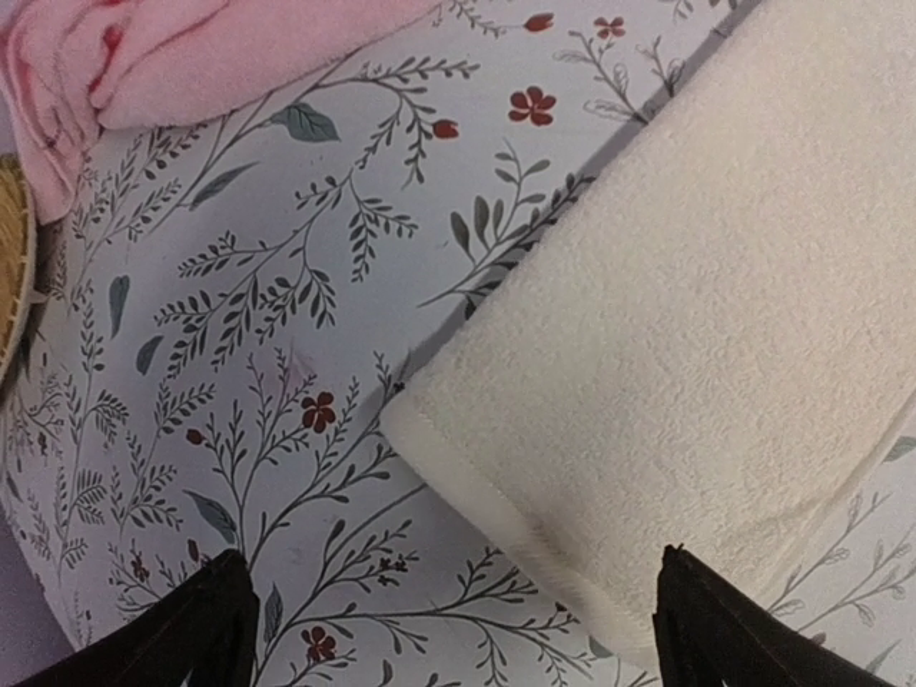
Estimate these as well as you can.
end effector lateral offset to the pink towel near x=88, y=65 (m; use signs: + is right)	-0.185
the pink towel along-axis offset from the gripper tips (m)	0.151
vertical error from the gripper axis to the pink towel, wrist view (m; count down as positive)	-0.137
